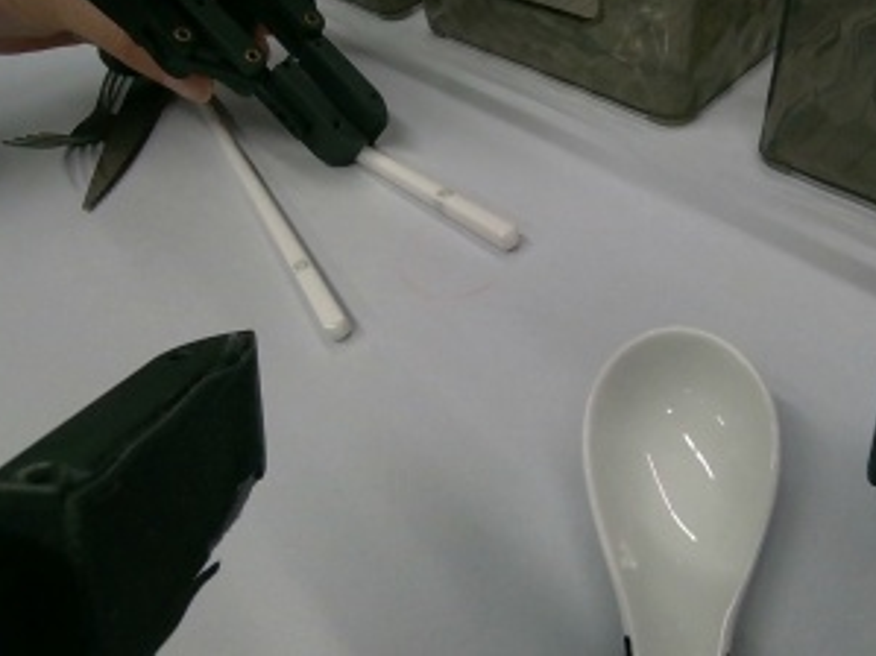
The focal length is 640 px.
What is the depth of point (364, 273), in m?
0.212
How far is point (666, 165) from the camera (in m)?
0.221
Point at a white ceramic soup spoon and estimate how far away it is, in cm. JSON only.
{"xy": [684, 461], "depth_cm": 14.8}
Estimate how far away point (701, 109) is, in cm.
23.6
